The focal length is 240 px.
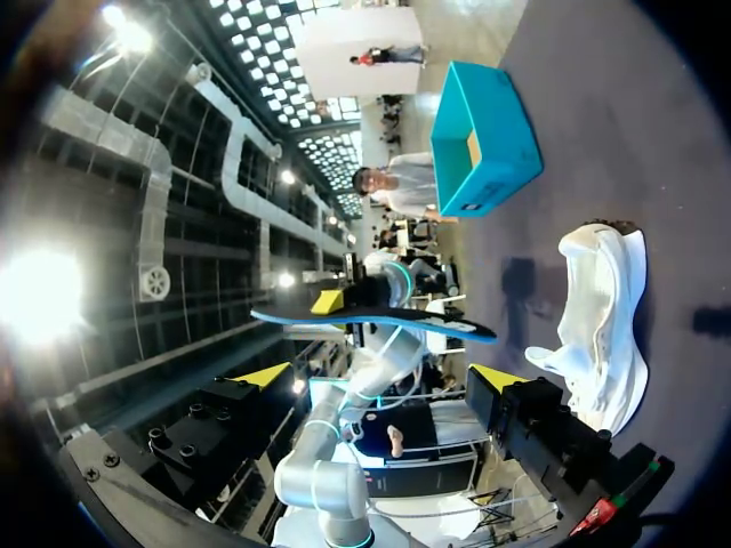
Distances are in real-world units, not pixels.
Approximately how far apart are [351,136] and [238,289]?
208.72 inches

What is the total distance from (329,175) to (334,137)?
3.990ft

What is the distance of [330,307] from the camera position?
23.9cm

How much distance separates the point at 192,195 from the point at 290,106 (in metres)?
3.929

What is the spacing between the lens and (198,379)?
2924 mm

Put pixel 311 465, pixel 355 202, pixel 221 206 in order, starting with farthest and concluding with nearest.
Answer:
pixel 355 202 > pixel 221 206 > pixel 311 465

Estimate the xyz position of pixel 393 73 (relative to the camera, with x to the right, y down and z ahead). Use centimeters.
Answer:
(27.0, -468.7, 394.4)

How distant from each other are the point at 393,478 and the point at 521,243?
298.9 centimetres

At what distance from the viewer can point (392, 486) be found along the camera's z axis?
2.189m

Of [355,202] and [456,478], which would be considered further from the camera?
[355,202]

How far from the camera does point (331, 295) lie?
0.255 m

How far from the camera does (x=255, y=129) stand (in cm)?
474.2

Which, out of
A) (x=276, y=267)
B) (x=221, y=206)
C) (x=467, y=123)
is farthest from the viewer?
(x=276, y=267)

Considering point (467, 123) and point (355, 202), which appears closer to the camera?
point (467, 123)

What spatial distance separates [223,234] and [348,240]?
373.4cm

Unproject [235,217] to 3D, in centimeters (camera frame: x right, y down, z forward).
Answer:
(-341.4, -148.0, 476.7)

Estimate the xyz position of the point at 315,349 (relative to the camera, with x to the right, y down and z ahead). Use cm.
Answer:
(-189.0, 199.7, 655.3)

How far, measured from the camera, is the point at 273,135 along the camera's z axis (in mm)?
5601

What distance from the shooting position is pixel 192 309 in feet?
11.741

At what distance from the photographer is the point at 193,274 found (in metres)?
3.637

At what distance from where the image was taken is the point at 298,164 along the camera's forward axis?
662.6 centimetres

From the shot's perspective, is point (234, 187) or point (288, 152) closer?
point (234, 187)

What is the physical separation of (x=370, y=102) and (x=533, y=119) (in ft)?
24.326
